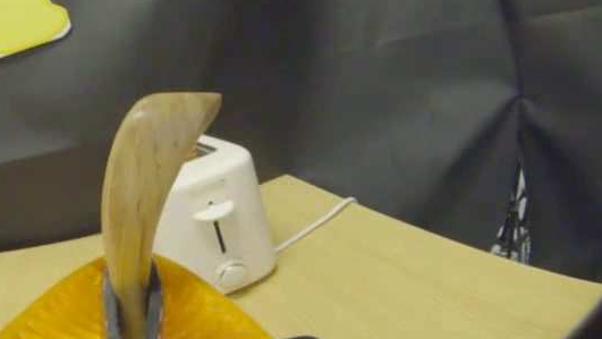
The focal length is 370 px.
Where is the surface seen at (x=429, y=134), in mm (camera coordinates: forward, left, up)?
(645, -237, 59)

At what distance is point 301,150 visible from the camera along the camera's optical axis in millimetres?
634

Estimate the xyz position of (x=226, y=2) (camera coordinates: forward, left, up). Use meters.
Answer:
(0.486, 0.092, 0.272)

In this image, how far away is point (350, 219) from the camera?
1.651ft

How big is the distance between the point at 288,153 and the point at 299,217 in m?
0.152

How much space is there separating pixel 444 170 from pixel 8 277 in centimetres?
77.0

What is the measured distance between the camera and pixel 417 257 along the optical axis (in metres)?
0.395

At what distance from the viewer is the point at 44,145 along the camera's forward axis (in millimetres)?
457

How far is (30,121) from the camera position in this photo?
43.9 cm

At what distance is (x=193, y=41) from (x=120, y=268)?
46.8 cm

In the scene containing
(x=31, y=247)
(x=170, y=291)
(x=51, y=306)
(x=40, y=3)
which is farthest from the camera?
(x=31, y=247)

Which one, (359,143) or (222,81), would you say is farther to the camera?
(359,143)

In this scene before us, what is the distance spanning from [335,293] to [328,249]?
0.084 meters

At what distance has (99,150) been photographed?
491 mm

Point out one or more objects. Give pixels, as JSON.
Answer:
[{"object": "wooden spoon", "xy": [146, 187]}]

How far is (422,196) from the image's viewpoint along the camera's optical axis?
685 mm

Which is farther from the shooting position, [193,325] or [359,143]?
[359,143]

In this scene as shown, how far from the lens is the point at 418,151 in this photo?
0.651 meters
